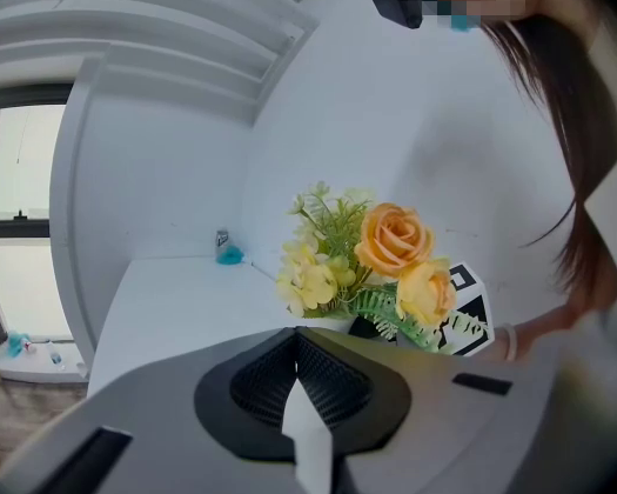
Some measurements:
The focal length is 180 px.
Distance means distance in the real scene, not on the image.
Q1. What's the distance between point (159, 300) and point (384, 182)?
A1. 71.8 cm

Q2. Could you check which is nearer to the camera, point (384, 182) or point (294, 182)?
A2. Point (384, 182)

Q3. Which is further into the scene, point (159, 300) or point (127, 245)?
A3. Point (127, 245)

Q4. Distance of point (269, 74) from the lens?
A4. 73.8 cm

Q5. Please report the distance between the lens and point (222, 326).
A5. 41.8 cm

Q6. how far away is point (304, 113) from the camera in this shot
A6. 58.3 cm

